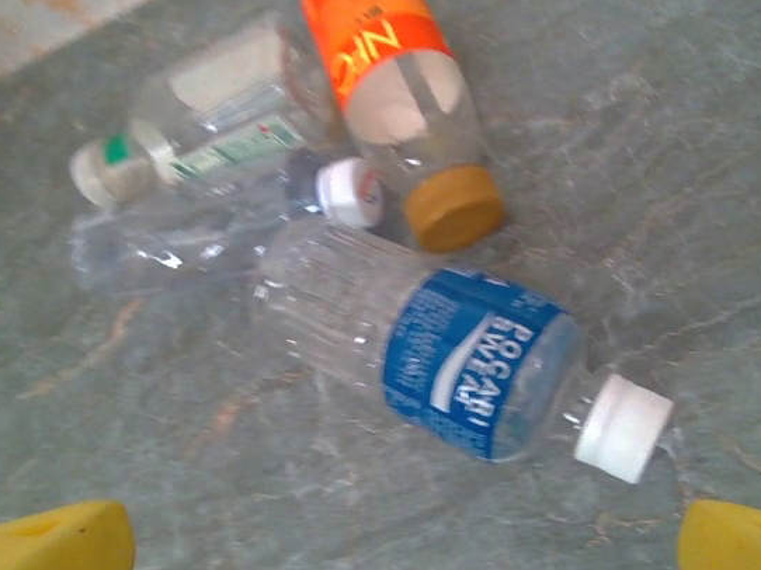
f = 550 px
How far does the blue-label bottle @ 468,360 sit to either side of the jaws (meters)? 0.020 m to the right.
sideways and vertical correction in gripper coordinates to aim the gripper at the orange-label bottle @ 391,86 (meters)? 0.006 m to the left and 0.060 m up.
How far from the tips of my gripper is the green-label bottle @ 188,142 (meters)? About 0.265 m.
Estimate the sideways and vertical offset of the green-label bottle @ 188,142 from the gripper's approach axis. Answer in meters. 0.116 m to the left and 0.030 m up.
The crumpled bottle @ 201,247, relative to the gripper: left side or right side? Left.
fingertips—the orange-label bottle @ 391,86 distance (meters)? About 0.193 m.
